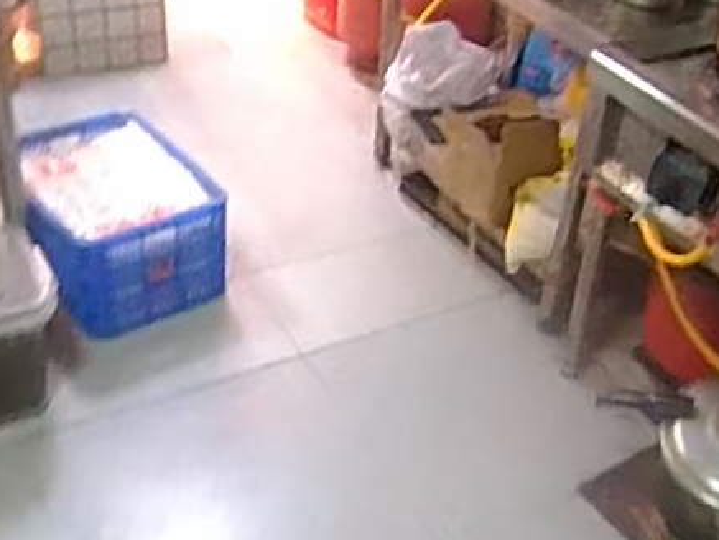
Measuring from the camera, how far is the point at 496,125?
2.22 metres

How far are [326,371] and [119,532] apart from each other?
523 mm

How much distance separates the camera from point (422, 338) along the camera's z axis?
2.15 meters

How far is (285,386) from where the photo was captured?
2137 millimetres

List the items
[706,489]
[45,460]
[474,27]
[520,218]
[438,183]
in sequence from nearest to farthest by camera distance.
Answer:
[706,489]
[45,460]
[520,218]
[438,183]
[474,27]

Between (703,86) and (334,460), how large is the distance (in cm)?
97.1

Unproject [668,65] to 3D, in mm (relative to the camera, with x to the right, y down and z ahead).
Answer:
(643, -426, 2065)

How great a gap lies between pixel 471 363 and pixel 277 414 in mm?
407

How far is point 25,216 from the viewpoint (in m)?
2.14

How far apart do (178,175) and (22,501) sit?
2.696 ft

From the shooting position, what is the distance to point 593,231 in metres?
2.04

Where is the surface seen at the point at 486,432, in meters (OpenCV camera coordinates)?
(0.253, 0.322, 2.019)

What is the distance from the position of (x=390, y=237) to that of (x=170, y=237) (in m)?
0.60

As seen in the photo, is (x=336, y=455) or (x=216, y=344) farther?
(x=216, y=344)

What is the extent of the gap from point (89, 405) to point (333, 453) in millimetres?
495

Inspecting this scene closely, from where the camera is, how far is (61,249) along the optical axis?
83.25 inches

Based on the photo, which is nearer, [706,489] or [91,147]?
[706,489]

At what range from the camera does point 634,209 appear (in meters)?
1.81

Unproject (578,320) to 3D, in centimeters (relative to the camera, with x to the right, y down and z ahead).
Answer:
(46.3, 10.6, 212.6)

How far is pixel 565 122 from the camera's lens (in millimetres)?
2165

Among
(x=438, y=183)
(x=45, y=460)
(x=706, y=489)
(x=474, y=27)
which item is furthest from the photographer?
(x=474, y=27)

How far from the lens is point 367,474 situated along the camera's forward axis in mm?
1957

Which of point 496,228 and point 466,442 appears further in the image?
point 496,228
